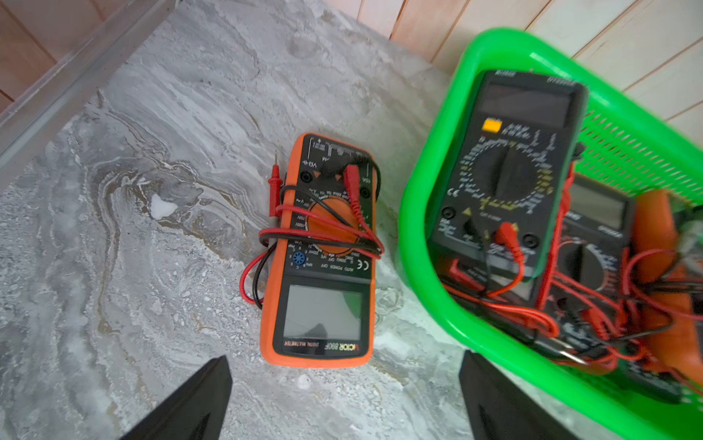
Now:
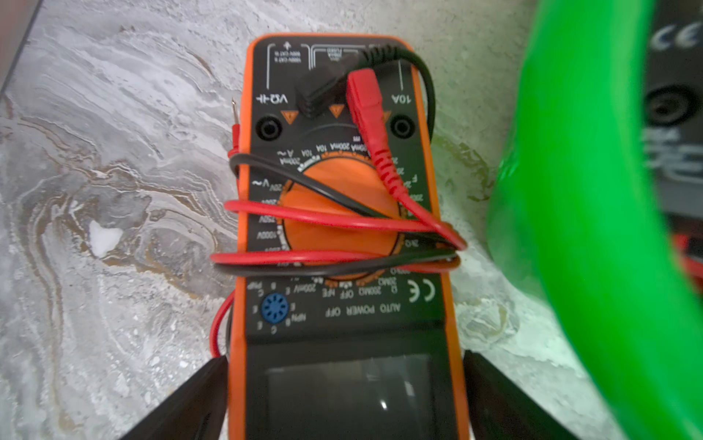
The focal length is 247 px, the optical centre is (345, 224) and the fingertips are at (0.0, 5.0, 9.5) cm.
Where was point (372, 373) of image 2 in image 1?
[337, 297]
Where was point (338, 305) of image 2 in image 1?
[326, 263]
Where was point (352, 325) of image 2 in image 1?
[331, 273]
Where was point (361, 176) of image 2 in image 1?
[345, 209]
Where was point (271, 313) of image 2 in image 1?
[296, 260]
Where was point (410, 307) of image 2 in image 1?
[357, 271]
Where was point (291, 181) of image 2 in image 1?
[315, 203]
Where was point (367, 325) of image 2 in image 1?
[338, 275]
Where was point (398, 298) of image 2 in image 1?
[352, 266]
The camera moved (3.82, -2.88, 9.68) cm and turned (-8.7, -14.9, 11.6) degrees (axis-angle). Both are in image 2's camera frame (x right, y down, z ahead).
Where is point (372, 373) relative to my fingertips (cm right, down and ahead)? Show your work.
In image 1: (337, 297)
Lens distortion: small
With the camera's turn undone = (337, 297) rotated by (8.7, 14.9, -11.6) degrees = (412, 253)
Parallax in y = 253 − 373 = -120 px
Pixels from centre = 253 − 224 = 29 px
Depth = (focal length × move down − pixels from centre × move ahead) / parallax = (247 × (-2.88) − 29 × 9.68) / (-120) = (-711.36 − 280.72) / (-120) = -992.08 / (-120) = 8.3 cm
Right of the camera ≈ 0.9 cm
Down from the camera ≈ 4.7 cm
Offset = (right, down, depth) − fingertips = (0.9, 4.7, 8.3) − (0.0, 5.0, 9.5) = (0.9, -0.3, -1.2) cm
Would the fingertips close on that exact spot? yes
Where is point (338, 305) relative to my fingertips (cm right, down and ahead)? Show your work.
In image 1: (326, 263)
Lens distortion: small
With the camera's turn undone = (326, 263) rotated by (8.7, 14.9, -11.6) degrees = (395, 222)
Parallax in y = 222 − 305 = -83 px
Pixels from centre = 222 − 224 = -2 px
Depth = (focal length × move down − pixels from centre × move ahead) / parallax = (247 × (-2.88) − (-2) × 9.68) / (-83) = (-711.36 − (-19.36)) / (-83) = -692 / (-83) = 8.3 cm
Right of the camera = (x − centre x) × depth / focal length = (338 − 345) × 8.3 / 247 = -0.2 cm
Down from the camera = (y − centre y) × depth / focal length = (305 − 224) × 8.3 / 247 = 2.7 cm
Offset = (right, down, depth) − fingertips = (-0.2, 2.7, 8.3) − (0.0, 5.0, 9.5) = (-0.2, -2.3, -1.2) cm
Would the fingertips close on that exact spot? no
